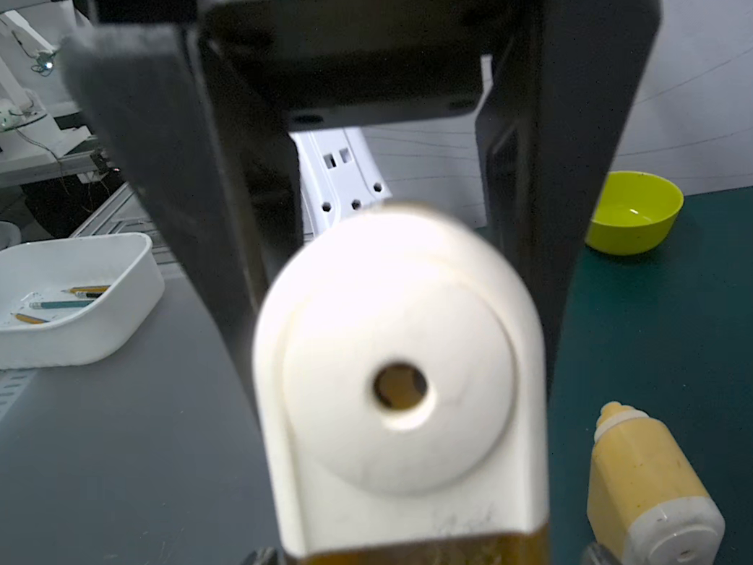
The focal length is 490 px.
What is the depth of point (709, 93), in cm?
55.3
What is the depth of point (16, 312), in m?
0.627
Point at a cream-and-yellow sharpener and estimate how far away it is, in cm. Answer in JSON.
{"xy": [397, 331], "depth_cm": 6.9}
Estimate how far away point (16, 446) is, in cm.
45.0
